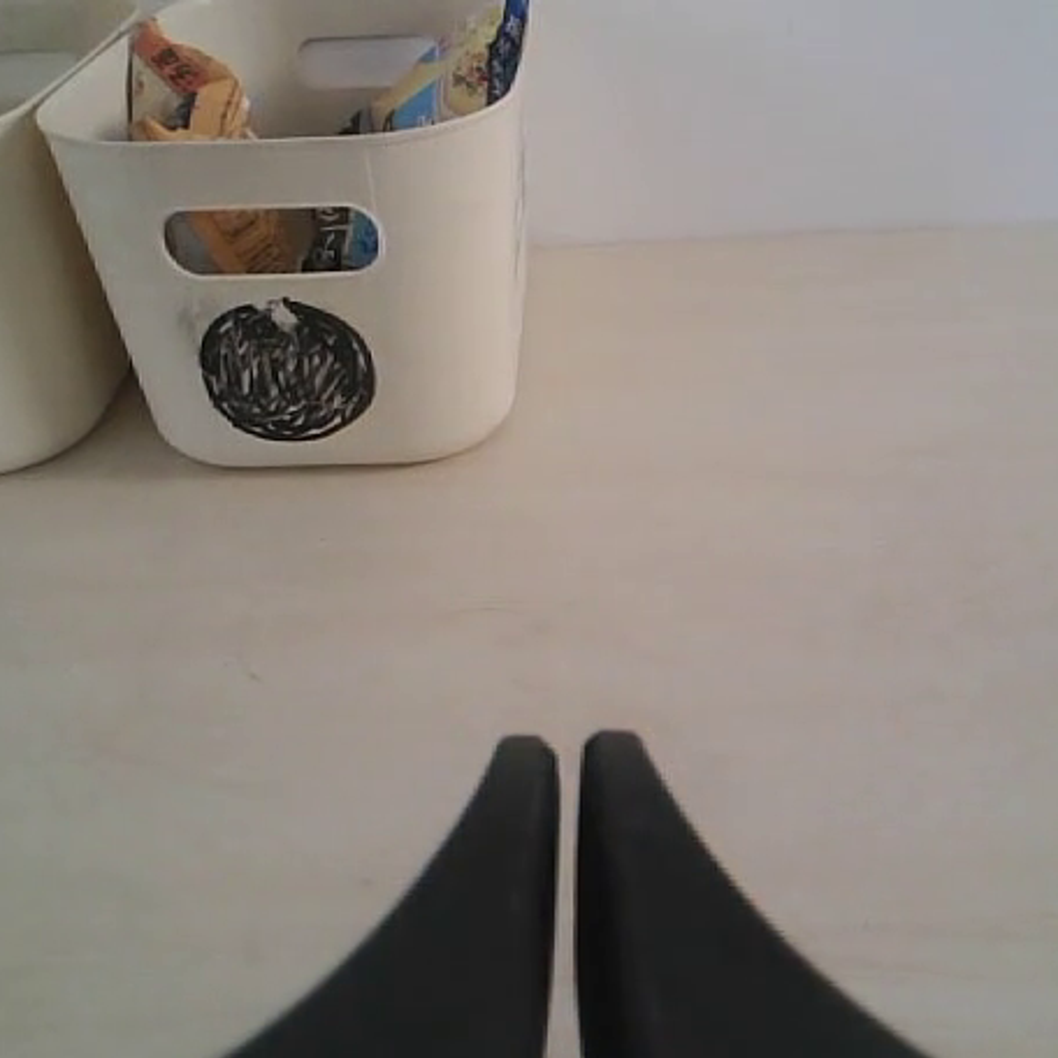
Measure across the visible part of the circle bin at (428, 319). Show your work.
Actual size ≈ 16.4 cm
Edge pixels: (87, 233), (523, 233)
Size in the image = 523 - 87 = 436 px
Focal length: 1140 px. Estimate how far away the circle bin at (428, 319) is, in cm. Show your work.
Distance = focal length · actual size / size in the image = 1140 · 16.4 / 436 = 42.9 cm
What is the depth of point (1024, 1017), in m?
0.277
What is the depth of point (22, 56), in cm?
60.4
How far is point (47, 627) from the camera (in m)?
0.411
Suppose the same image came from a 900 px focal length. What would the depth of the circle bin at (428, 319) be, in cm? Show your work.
Distance = focal length · actual size / size in the image = 900 · 16.4 / 436 = 33.9 cm
